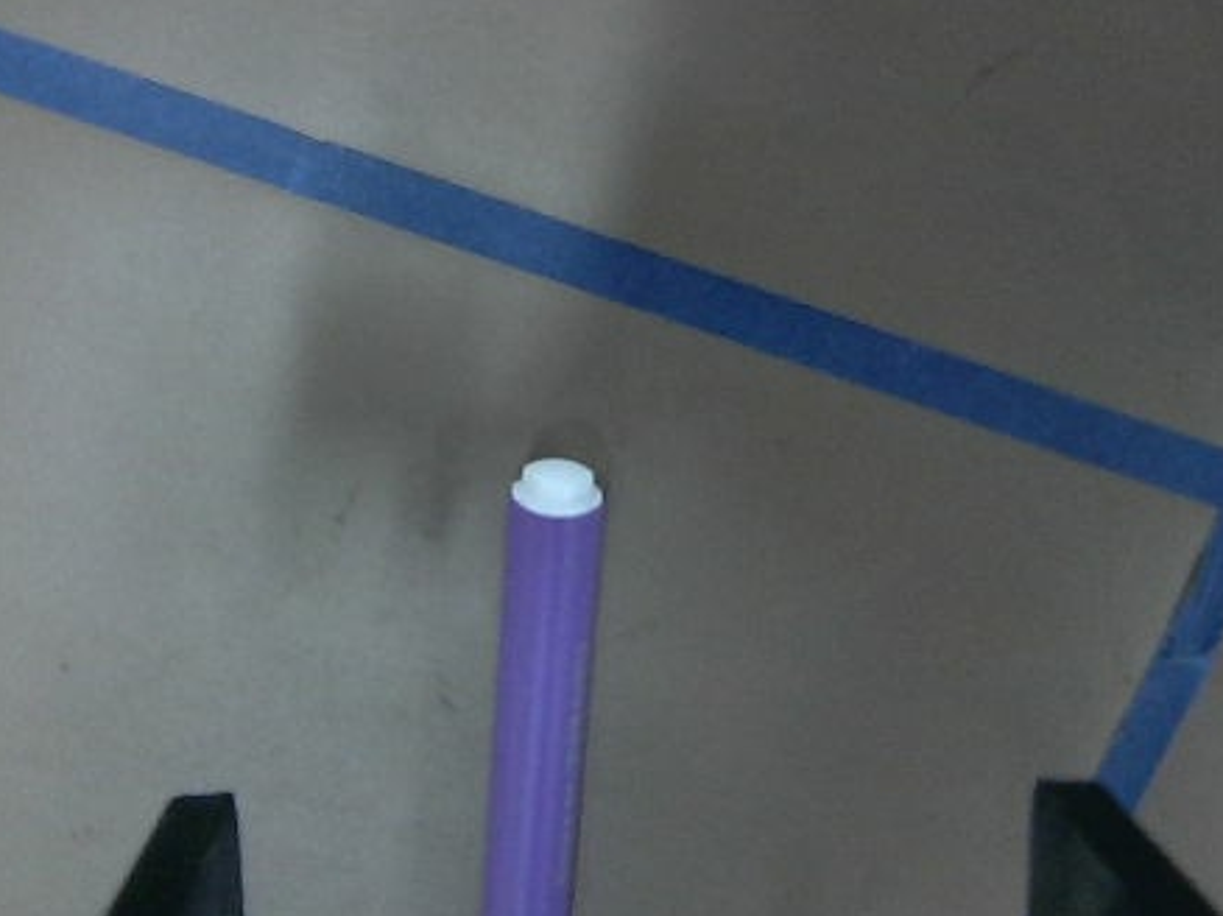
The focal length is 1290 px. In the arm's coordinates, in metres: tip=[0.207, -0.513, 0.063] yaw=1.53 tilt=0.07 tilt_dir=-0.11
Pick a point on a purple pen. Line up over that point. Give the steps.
Purple pen: at (554, 515)
Spot straight below the gripper: (604, 621)
Offset right in the image ≈ -0.009 m
Offset up in the image ≈ 0.022 m
Image right, in the arm's axes = (cos(yaw), sin(yaw)) = (cos(1.53), sin(1.53)) = (0.041, 0.999)
Image up, in the arm's axes = (-sin(yaw), cos(yaw)) = (-0.999, 0.041)
Move = offset right × image right + offset up × image up = -0.009 × (0.041, 0.999) + 0.022 × (-0.999, 0.041) = (-0.022, -0.008) m
Goal = tip + move = (0.207, -0.513) + (-0.022, -0.008) = (0.185, -0.521) m
Distance to move = √((-0.022)² + (-0.008)²) = 0.023 m
Already lined up (within 0.02 m)? 0.023 ≥ 0.02, so no
